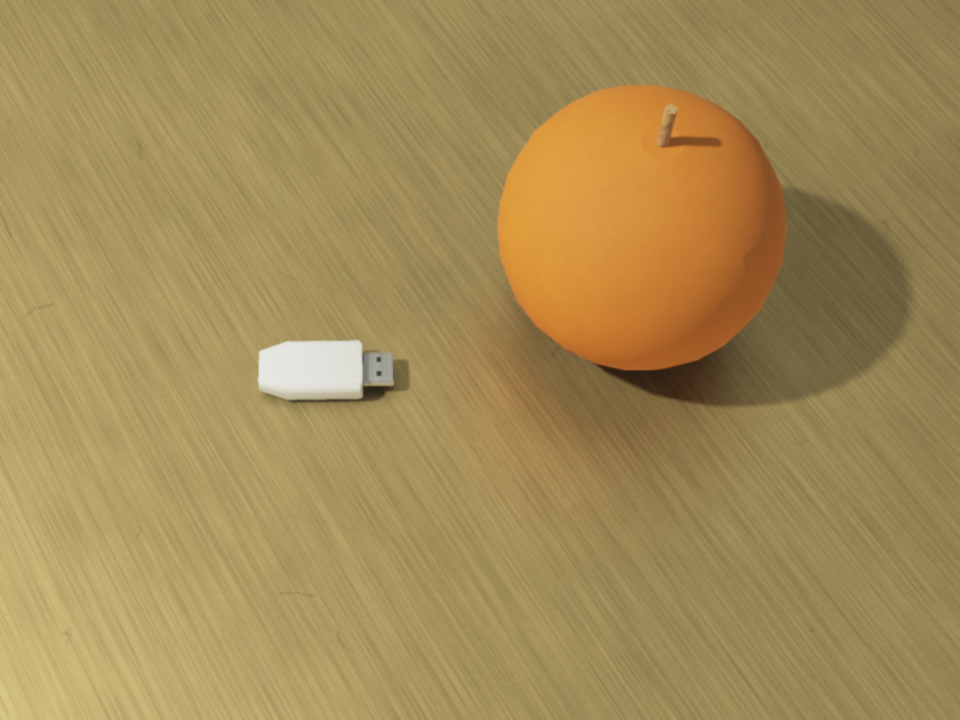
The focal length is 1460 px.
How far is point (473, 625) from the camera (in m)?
0.30
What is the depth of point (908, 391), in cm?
33.6
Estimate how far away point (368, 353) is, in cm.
32.7
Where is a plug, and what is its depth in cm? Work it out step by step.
Location: (322, 370)
Edge pixels: (259, 370), (393, 370)
Apparent size = 393 - 259 = 134 px
Physical size ~ 2.9 cm
Depth = focal length * physical size / apparent size = 1460 * 2.9 / 134 = 31.6 cm
